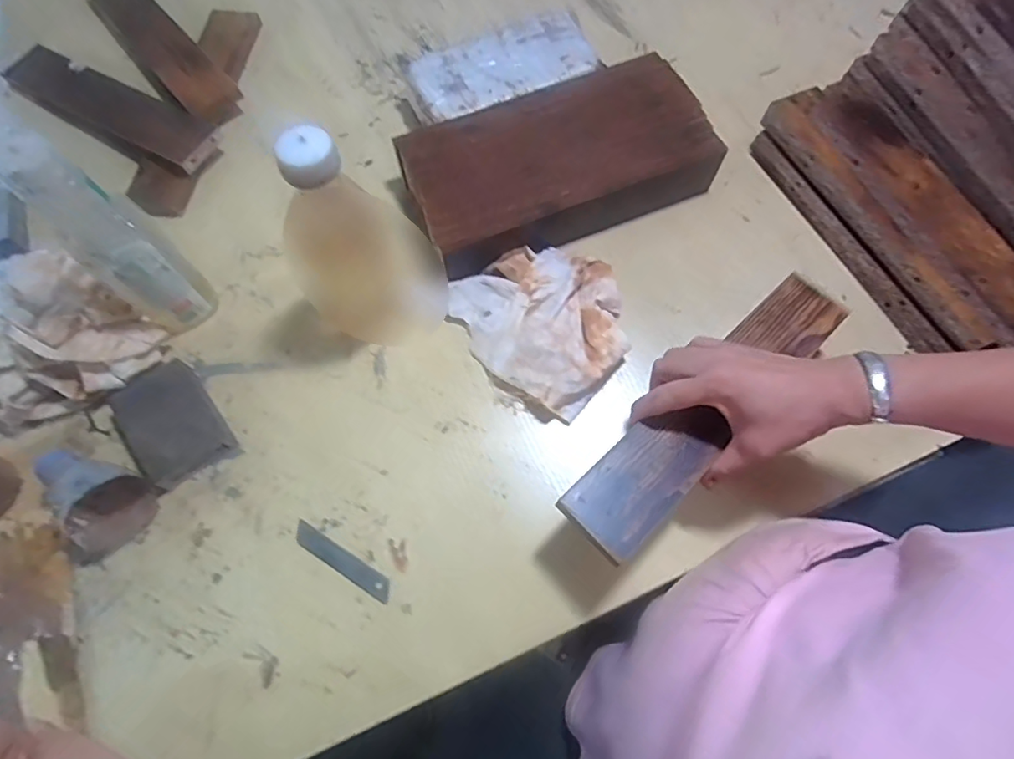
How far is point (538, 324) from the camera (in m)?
0.49
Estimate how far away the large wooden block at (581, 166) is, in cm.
56.4
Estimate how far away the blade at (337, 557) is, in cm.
44.8
